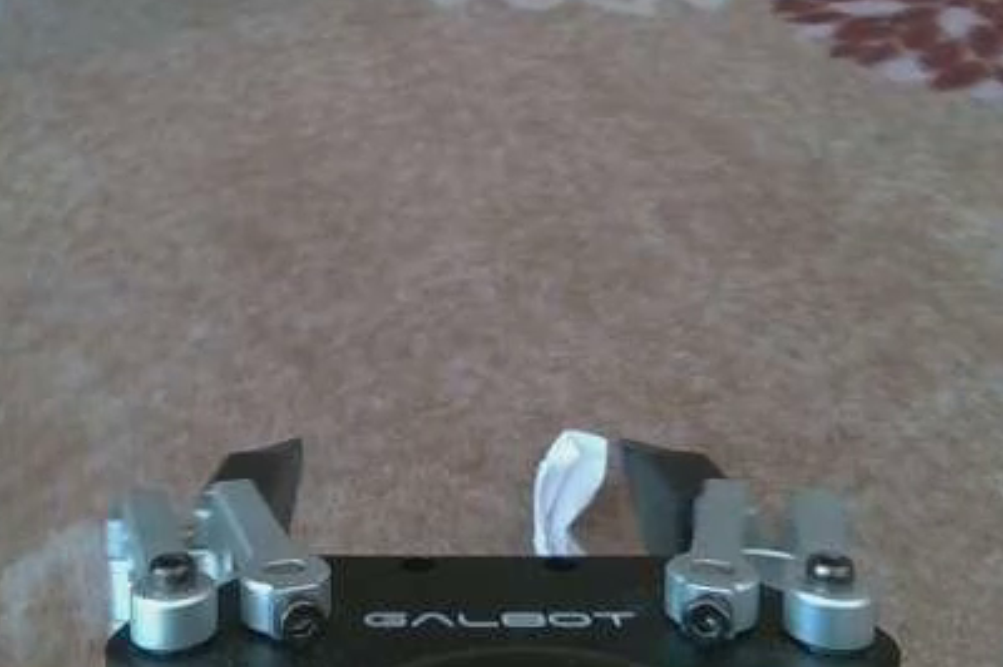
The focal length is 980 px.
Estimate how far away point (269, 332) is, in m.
0.371
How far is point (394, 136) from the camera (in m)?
0.466
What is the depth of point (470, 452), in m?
0.323
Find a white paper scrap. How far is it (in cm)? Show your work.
Pixel: (572, 492)
Edge pixels: (535, 486), (593, 501)
Size in pixels = sqrt((593 - 535)**2 + (501 - 486)**2) = 60 px
Actual size ~ 1.8 cm
Depth = focal length * actual size / size in pixels = 980 * 1.8 / 60 = 29.4 cm
